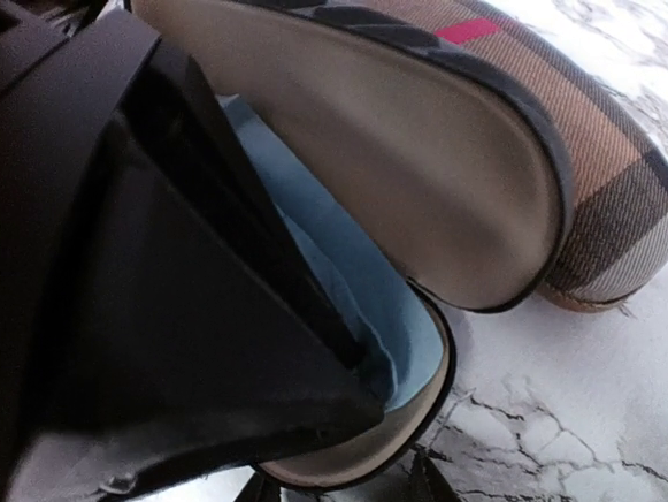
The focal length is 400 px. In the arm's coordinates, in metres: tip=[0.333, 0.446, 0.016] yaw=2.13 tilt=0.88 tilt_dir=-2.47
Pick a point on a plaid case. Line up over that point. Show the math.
Plaid case: at (630, 207)
Going straight down, the gripper lands at: (345, 474)
Offset right in the image ≈ 0.076 m
Offset up in the image ≈ 0.056 m
Image right, in the arm's axes = (cos(yaw), sin(yaw)) = (cos(2.13), sin(2.13)) = (-0.531, 0.848)
Image up, in the arm's axes = (-sin(yaw), cos(yaw)) = (-0.848, -0.531)
Move = offset right * image right + offset up * image up = 0.076 * (-0.531, 0.848) + 0.056 * (-0.848, -0.531) = (-0.088, 0.035) m
Target = tip + move = (0.333, 0.446) + (-0.088, 0.035) = (0.245, 0.481) m
Length of the move = sqrt((-0.088)^2 + 0.035^2) = 0.095 m
Lined up to begin with (within 0.02 m)? 0.095 >= 0.02, so no
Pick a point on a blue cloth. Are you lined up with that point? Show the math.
Blue cloth: at (382, 311)
Going straight down, the gripper lands at: (345, 474)
Offset right in the image ≈ 0.011 m
Offset up in the image ≈ 0.039 m
Image right, in the arm's axes = (cos(yaw), sin(yaw)) = (cos(2.13), sin(2.13)) = (-0.531, 0.848)
Image up, in the arm's axes = (-sin(yaw), cos(yaw)) = (-0.848, -0.531)
Move = offset right * image right + offset up * image up = 0.011 * (-0.531, 0.848) + 0.039 * (-0.848, -0.531) = (-0.039, -0.011) m
Target = tip + move = (0.333, 0.446) + (-0.039, -0.011) = (0.294, 0.435) m
Length of the move = sqrt((-0.039)^2 + (-0.011)^2) = 0.041 m
Lined up (within 0.02 m)? 0.041 >= 0.02, so no
